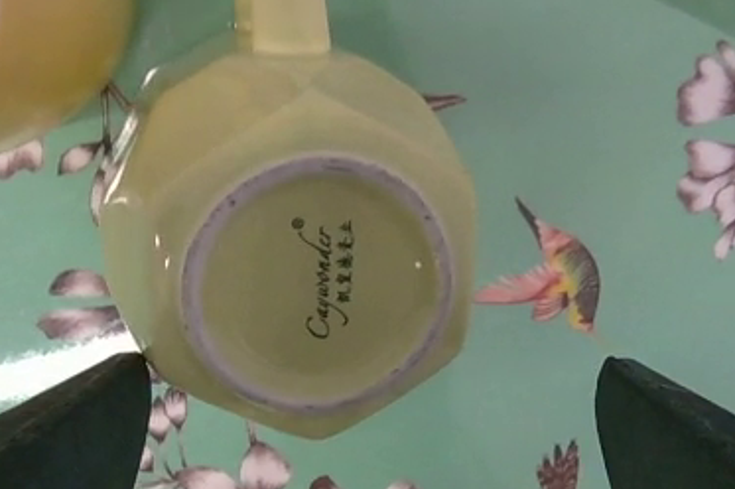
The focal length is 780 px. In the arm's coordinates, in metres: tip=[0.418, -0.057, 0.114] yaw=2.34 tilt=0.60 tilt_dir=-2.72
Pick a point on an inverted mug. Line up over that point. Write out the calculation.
Inverted mug: at (296, 265)
Where the gripper would land: (372, 369)
Offset right in the image ~ -0.015 m
Offset up in the image ~ 0.025 m
Image right, in the arm's axes = (cos(yaw), sin(yaw)) = (cos(2.34), sin(2.34)) = (-0.696, 0.718)
Image up, in the arm's axes = (-sin(yaw), cos(yaw)) = (-0.718, -0.696)
Move = offset right * image right + offset up * image up = -0.015 * (-0.696, 0.718) + 0.025 * (-0.718, -0.696) = (-0.008, -0.028) m
Goal = tip + move = (0.418, -0.057) + (-0.008, -0.028) = (0.410, -0.085) m
Distance to move = sqrt((-0.008)**2 + (-0.028)**2) = 0.029 m
Lined up before the move (within 0.02 m)? 0.029 >= 0.02, so no
